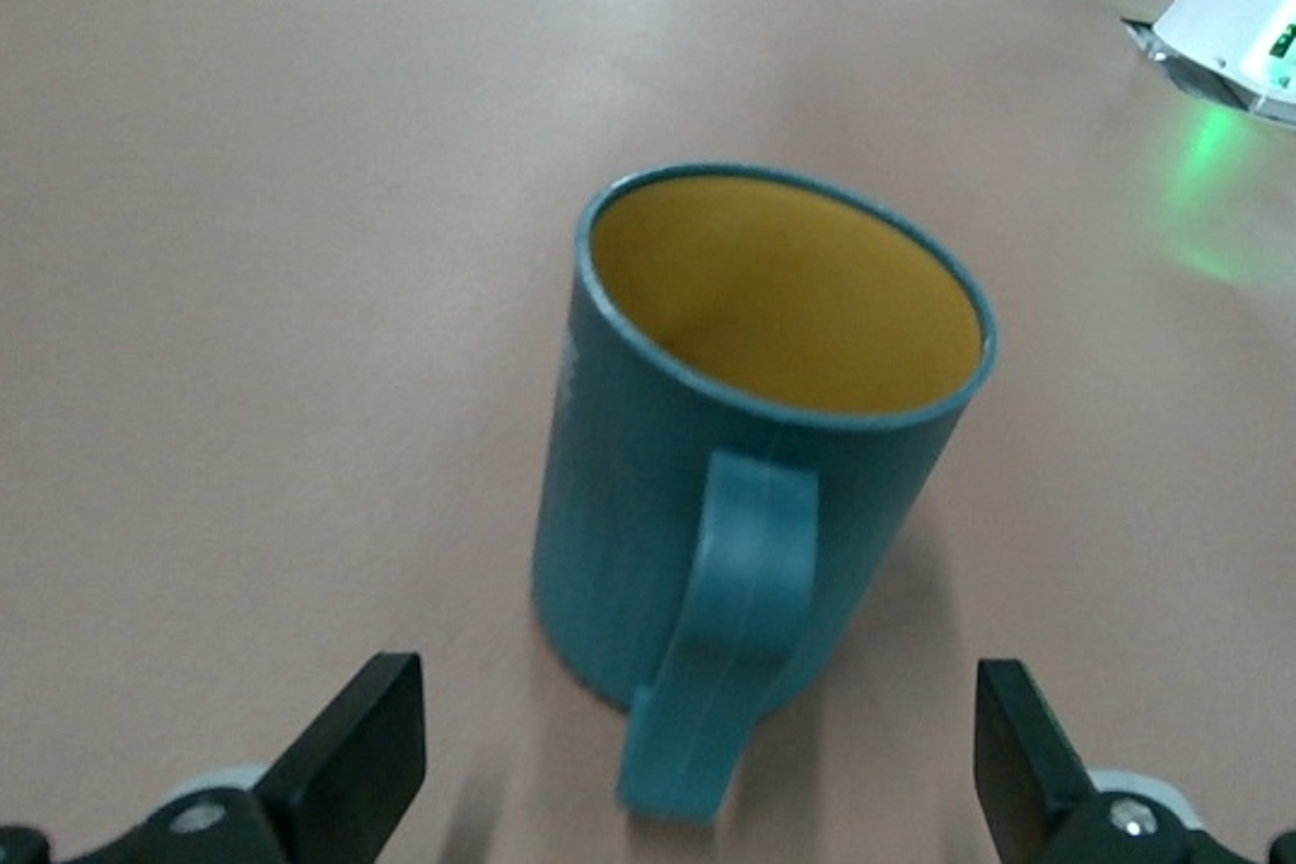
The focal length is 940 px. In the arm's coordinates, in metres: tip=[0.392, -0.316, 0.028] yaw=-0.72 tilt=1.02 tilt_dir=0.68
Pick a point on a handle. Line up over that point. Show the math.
Handle: at (742, 623)
Going straight down, the gripper lands at: (704, 675)
Gap right in the image: about -0.002 m
Gap up in the image: about -0.013 m (measured in the arm's xy plane; from this camera angle, the point appears above the landing spot)
Image right, in the arm's axes = (cos(yaw), sin(yaw)) = (cos(-0.72), sin(-0.72)) = (0.752, -0.659)
Image up, in the arm's axes = (-sin(yaw), cos(yaw)) = (0.659, 0.752)
Move = gap right * image right + gap up * image up = -0.002 * (0.752, -0.659) + (-0.013) * (0.659, 0.752) = (-0.010, -0.008) m
New position = tip + move = (0.392, -0.316) + (-0.010, -0.008) = (0.382, -0.324) m
Length of the move = sqrt((-0.010)^2 + (-0.008)^2) = 0.013 m
Lined up to begin with (within 0.02 m)? 0.013 < 0.02, so yes
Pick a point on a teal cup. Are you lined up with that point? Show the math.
Teal cup: at (780, 353)
Going straight down, the gripper lands at: (704, 675)
Gap right in the image: about 0.012 m
Gap up in the image: about 0.079 m
Image right, in the arm's axes = (cos(yaw), sin(yaw)) = (cos(-0.72), sin(-0.72)) = (0.752, -0.659)
Image up, in the arm's axes = (-sin(yaw), cos(yaw)) = (0.659, 0.752)
Move = gap right * image right + gap up * image up = 0.012 * (0.752, -0.659) + 0.079 * (0.659, 0.752) = (0.061, 0.052) m
New position = tip + move = (0.392, -0.316) + (0.061, 0.052) = (0.453, -0.264) m
Length of the move = sqrt(0.061^2 + 0.052^2) = 0.080 m
Lined up (within 0.02 m)? 0.080 >= 0.02, so no
